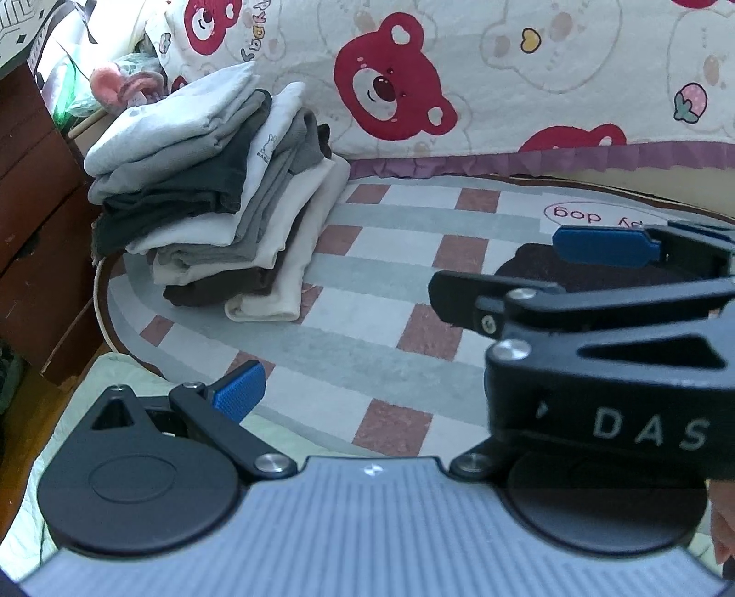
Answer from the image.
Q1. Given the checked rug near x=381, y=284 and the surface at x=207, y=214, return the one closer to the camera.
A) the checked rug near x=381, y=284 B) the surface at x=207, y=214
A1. B

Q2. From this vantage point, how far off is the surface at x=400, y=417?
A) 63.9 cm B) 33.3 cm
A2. B

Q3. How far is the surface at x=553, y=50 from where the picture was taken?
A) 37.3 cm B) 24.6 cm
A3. A

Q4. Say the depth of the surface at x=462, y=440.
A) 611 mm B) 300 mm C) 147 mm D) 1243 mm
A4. B

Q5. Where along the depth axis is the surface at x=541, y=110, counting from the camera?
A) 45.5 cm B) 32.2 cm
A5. A

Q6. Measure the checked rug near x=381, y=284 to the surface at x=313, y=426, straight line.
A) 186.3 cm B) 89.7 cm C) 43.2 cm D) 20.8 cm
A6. D

